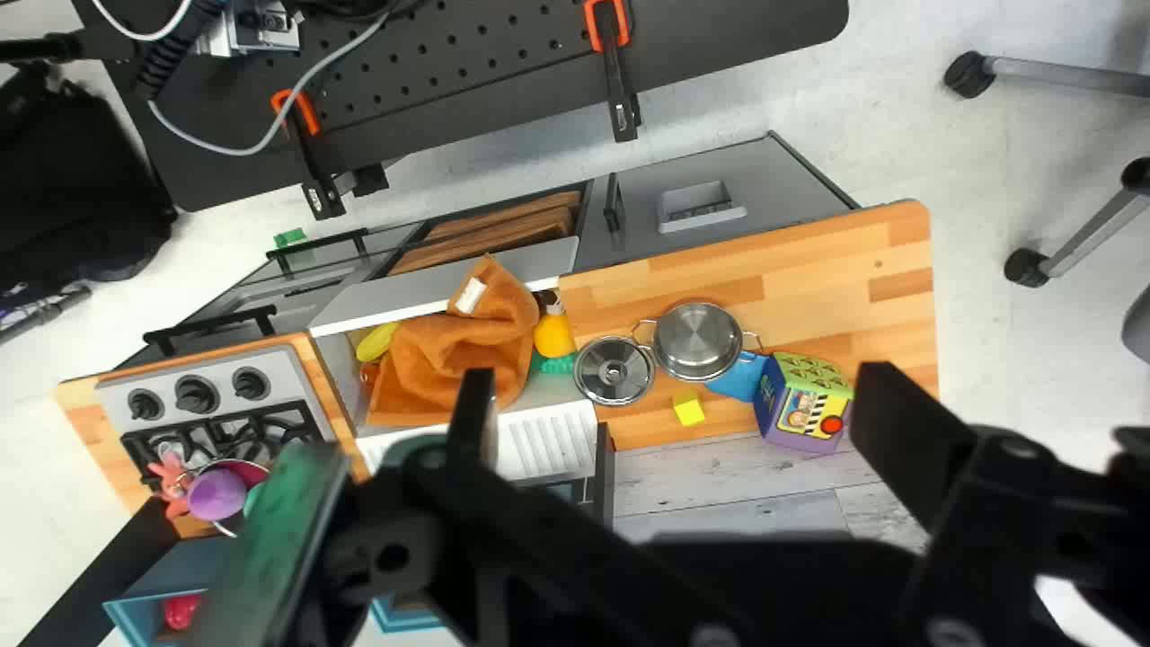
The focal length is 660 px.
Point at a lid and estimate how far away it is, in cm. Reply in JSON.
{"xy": [613, 362], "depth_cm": 78.7}
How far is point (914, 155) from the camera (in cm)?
121.3
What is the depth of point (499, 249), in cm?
98.7
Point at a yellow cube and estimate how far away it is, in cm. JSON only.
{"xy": [688, 407], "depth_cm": 77.5}
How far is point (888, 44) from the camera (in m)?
1.142
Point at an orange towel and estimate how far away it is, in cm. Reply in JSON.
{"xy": [453, 342], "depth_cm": 79.7}
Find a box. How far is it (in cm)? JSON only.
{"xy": [804, 396], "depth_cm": 69.4}
